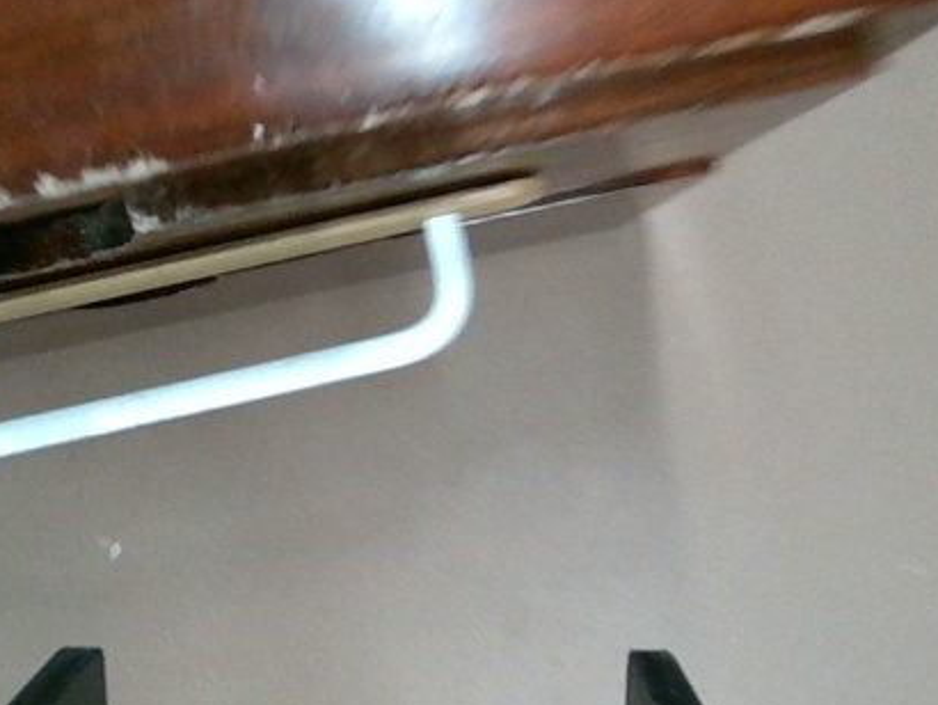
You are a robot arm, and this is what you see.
The distance from the fingertips to the shut drawer located at 232,248 is 3.7 in.
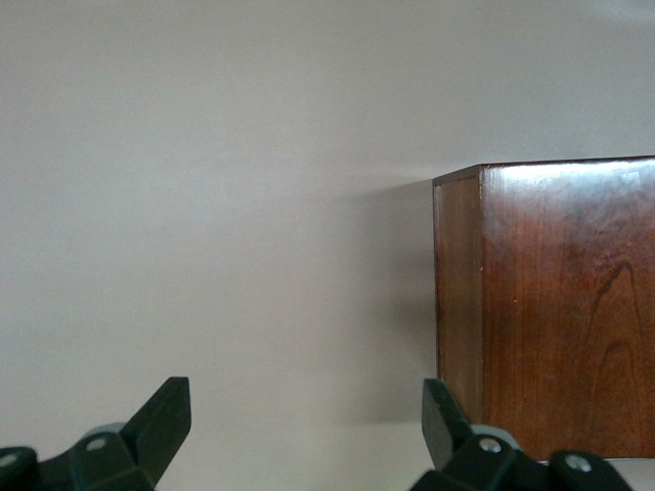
The distance from the fingertips to the wooden box located at 553,308 is 14.7 in.
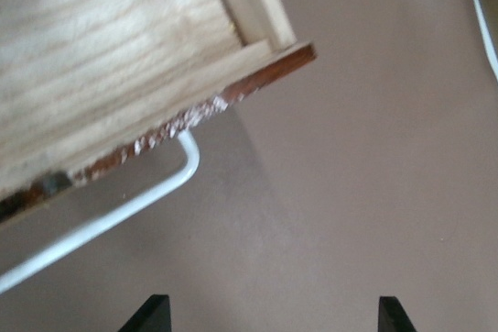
The distance from the fingertips to the drawer located at 109,54 is 7.3 in.
